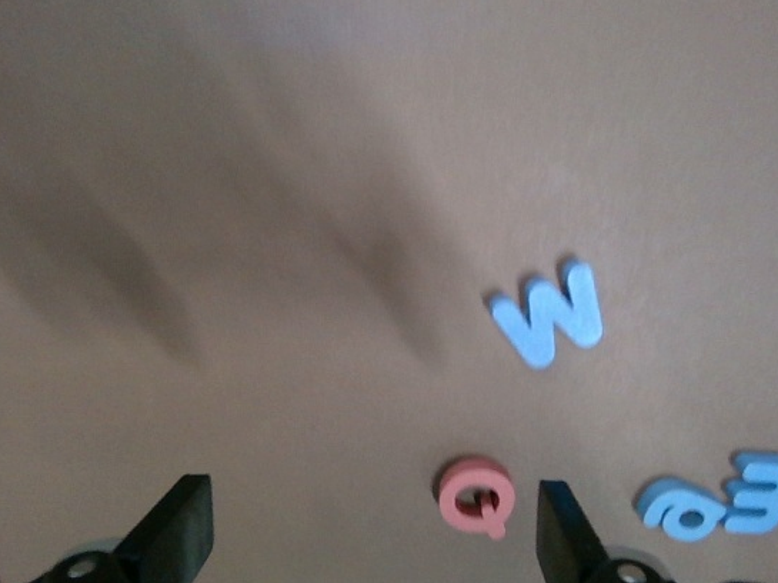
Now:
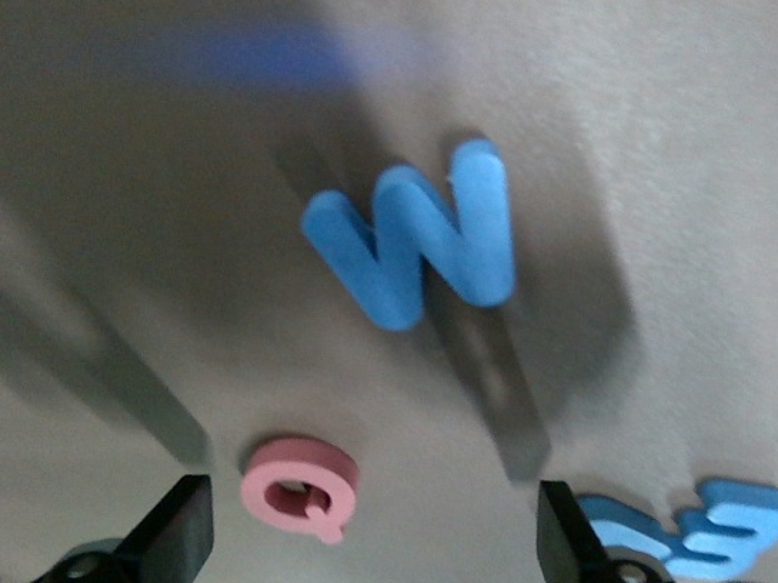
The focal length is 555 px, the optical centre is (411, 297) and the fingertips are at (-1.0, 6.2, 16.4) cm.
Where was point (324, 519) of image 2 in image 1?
[493, 517]
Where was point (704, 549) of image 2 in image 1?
[748, 505]
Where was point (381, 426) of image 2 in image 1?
[528, 436]
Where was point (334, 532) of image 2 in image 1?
[500, 528]
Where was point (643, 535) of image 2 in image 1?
[704, 500]
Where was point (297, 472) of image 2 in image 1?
[480, 476]
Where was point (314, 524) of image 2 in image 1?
[486, 522]
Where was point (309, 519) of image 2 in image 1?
[483, 519]
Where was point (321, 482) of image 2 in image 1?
[495, 481]
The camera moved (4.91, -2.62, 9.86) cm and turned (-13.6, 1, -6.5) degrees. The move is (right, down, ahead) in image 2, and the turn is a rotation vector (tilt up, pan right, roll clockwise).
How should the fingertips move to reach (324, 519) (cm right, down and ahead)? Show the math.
In image 1: (493, 517)
Lens distortion: small
Corrected for the turn = (493, 517) rotated by (13.6, -1, 6.5) degrees = (462, 382)
Shift in x = 462 - 324 = 138 px
Pixels from centre = 462 - 411 = 51 px
Depth = (focal length * move right - pixels from centre * move ahead) / shift = (555 * 4.91 - 51 * 9.86) / 138 = (2725.05 - 502.86) / 138 = 2222.19 / 138 = 16.1 cm
Right of the camera = (x - centre x) * depth / focal length = (324 - 411) * 16.1 / 555 = -2.5 cm
Down from the camera = (y - centre y) * depth / focal length = (519 - 297) * 16.1 / 555 = 6.4 cm
Offset = (right, down, depth) - fingertips = (-2.5, 6.4, 16.1) - (-1.0, 6.2, 16.4) = (-1.5, 0.2, -0.3) cm
Would closing now pinch that exact spot? yes
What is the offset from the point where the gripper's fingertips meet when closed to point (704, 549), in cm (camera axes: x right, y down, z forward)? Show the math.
In image 1: (748, 505)
Lens distortion: small
Corrected for the turn = (748, 505) rotated by (13.6, -1, 6.5) degrees = (698, 396)
Shift in y = 396 - 549 = -153 px
Pixels from centre = 396 - 297 = 99 px
Depth = (focal length * move down - pixels from centre * move ahead) / shift = (555 * (-2.62) - 99 * 9.86) / (-153) = (-1454.1 - 976.14) / (-153) = -2430.24 / (-153) = 15.9 cm
Right of the camera = (x - centre x) * depth / focal length = (704 - 411) * 15.9 / 555 = 8.4 cm
Down from the camera = (y - centre y) * depth / focal length = (549 - 297) * 15.9 / 555 = 7.2 cm
Offset = (right, down, depth) - fingertips = (8.4, 7.2, 15.9) - (-1.0, 6.2, 16.4) = (9.4, 1.0, -0.5) cm
Would closing now pinch that exact spot? no
